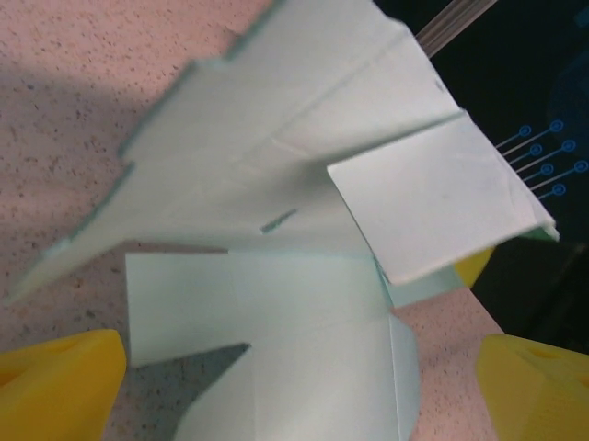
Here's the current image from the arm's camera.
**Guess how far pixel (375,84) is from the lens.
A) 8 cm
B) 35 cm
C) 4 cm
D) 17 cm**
A

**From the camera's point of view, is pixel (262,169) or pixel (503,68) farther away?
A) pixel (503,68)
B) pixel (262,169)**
A

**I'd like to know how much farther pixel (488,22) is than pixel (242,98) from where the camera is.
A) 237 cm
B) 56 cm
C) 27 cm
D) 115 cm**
B

